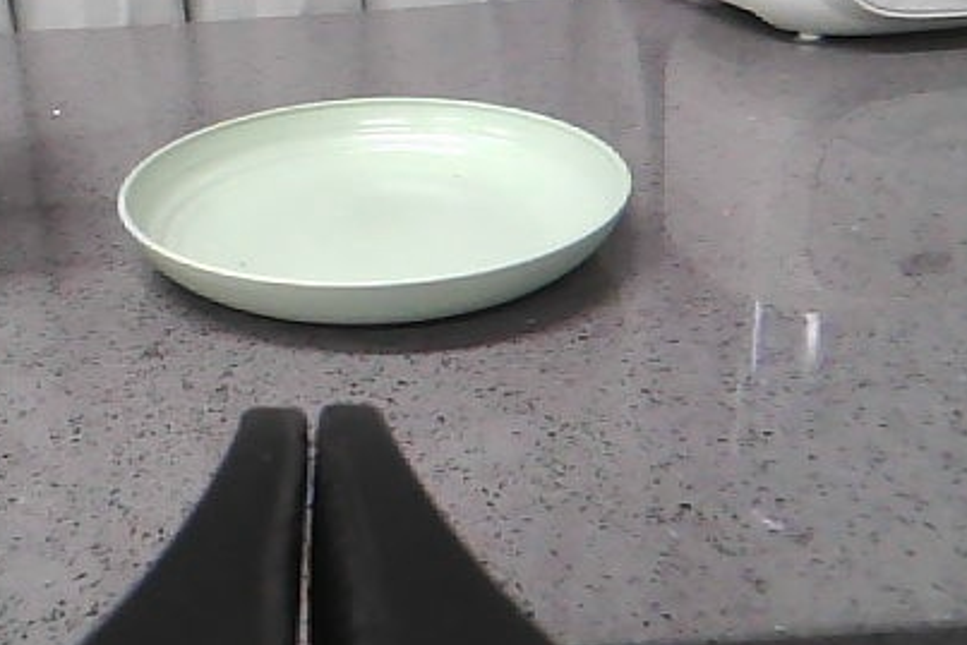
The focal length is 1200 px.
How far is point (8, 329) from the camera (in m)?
0.430
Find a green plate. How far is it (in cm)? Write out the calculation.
Pixel: (344, 209)
Edges: (121, 211), (620, 211)
Size in pixels = 620 − 121 = 499 px
Physical size ≈ 18.6 cm
Distance from the camera = focal length × physical size ÷ size in pixels = 1200 × 18.6 ÷ 499 = 44.7 cm
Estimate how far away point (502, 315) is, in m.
0.415
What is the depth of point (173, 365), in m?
0.398
